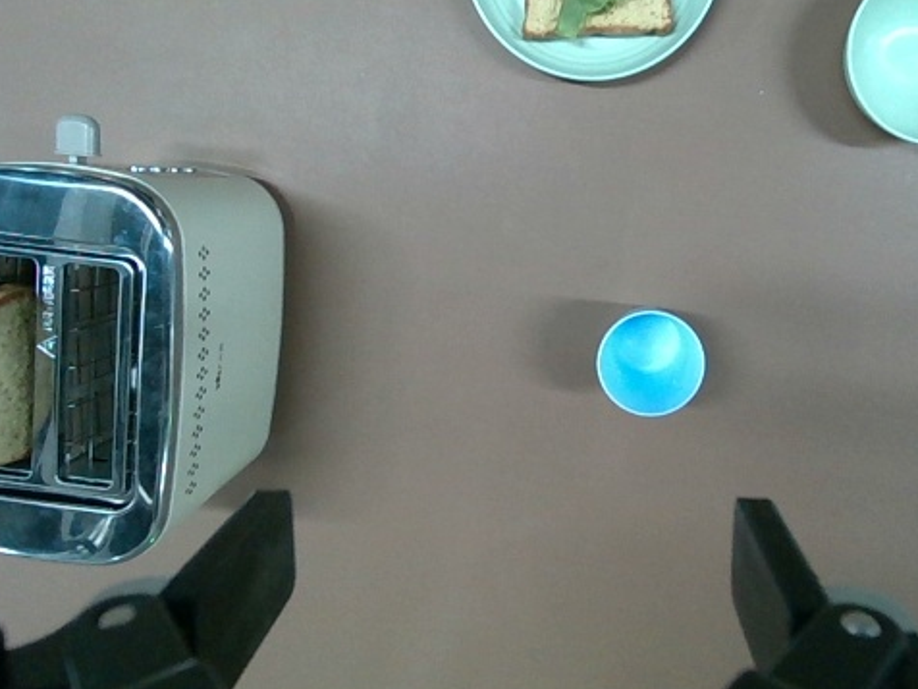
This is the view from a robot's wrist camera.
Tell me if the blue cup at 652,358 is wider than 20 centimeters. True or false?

false

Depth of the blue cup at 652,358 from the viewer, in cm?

60.3

